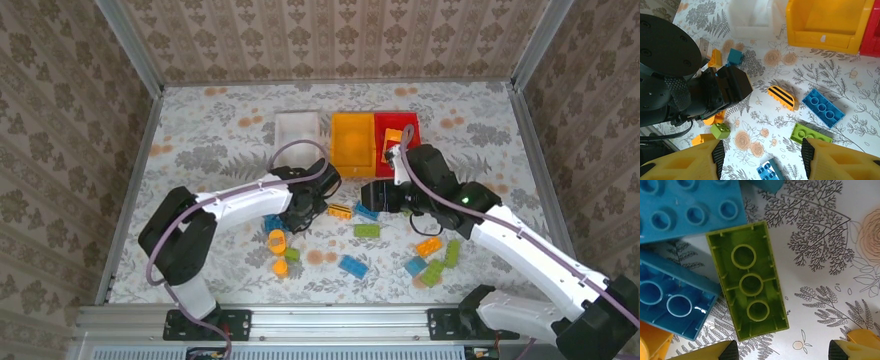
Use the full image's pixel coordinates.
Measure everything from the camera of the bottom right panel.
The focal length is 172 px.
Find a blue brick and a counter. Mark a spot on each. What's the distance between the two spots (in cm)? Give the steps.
Blue brick: pixel (673, 298), depth ~ 9.1 cm
Counter: pixel (835, 311), depth ~ 13.3 cm
Offset across the image ~ 10.1 cm
Depth offset = 13.3 - 9.1 = 4.2 cm
Total distance = sqrt(offset across the image**2 + depth offset**2) = sqrt(10.1**2 + 4.2**2) = 10.9 cm
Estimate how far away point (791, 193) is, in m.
0.11
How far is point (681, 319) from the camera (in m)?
0.10
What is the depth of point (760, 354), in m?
0.13
